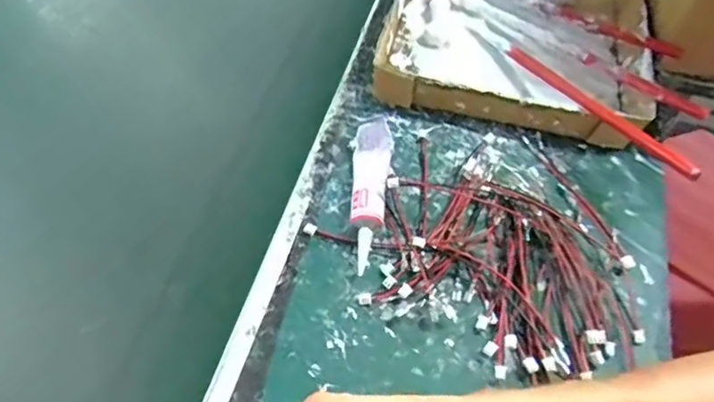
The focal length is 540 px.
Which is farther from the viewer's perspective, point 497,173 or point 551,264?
point 497,173

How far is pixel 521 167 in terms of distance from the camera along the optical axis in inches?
18.11

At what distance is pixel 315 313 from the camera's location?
37.6cm

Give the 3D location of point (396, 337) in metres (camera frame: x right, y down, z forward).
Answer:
(0.027, 0.093, 0.369)

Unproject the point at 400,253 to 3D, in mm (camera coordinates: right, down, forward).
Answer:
(32, 38, 398)

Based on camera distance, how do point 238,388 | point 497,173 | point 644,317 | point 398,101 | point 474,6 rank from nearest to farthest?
point 238,388 < point 644,317 < point 497,173 < point 398,101 < point 474,6

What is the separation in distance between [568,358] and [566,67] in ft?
0.995

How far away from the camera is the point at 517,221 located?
16.23 inches

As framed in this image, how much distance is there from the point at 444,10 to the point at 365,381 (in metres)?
0.396

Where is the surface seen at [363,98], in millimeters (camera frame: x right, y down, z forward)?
(6, -96, 508)

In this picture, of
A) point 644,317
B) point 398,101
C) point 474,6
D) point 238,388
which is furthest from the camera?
point 474,6

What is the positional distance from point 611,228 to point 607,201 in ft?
0.093

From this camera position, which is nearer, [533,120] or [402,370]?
[402,370]

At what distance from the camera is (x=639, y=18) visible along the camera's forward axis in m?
0.583

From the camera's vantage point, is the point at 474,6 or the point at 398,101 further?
the point at 474,6

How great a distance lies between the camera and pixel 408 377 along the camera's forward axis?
354 mm

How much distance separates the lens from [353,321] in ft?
1.231

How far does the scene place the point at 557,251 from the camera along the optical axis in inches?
16.03

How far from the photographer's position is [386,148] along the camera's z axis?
1.463 feet

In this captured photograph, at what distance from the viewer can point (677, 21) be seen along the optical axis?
0.709 m

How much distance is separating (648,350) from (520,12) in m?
0.364

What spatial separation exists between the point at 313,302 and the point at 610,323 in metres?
0.206

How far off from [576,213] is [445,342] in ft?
0.503
